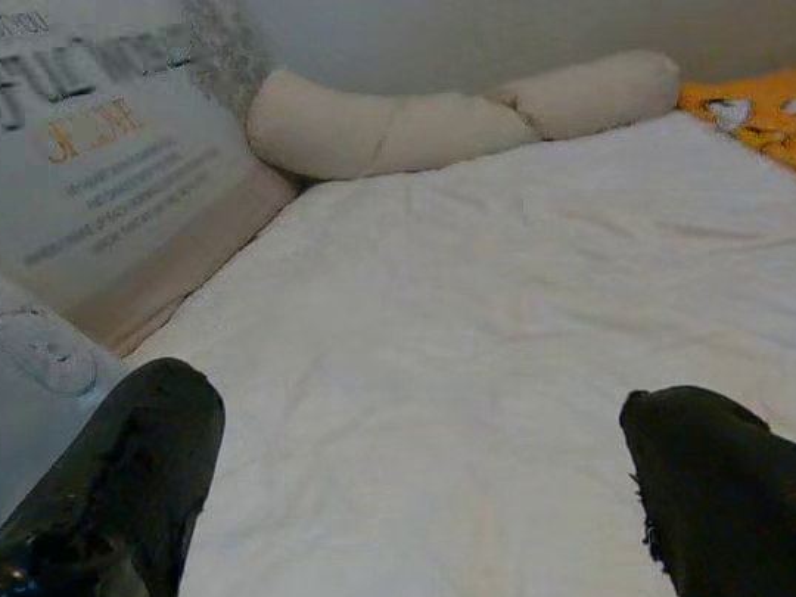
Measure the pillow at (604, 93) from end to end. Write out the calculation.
Physical size ~ 24.8 cm
Edge pixels: (522, 114), (678, 75)
Apparent size = sqrt((678 - 522)**2 + (114 - 75)**2) = 161 px
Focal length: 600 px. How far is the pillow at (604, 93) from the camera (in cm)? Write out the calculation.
Depth = focal length * physical size / apparent size = 600 * 24.8 / 161 = 92.4 cm
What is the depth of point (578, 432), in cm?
38.5
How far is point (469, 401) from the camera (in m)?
0.44
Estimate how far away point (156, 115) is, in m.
0.78
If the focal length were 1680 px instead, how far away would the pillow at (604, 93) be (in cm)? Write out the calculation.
Depth = focal length * physical size / apparent size = 1680 * 24.8 / 161 = 258.8 cm
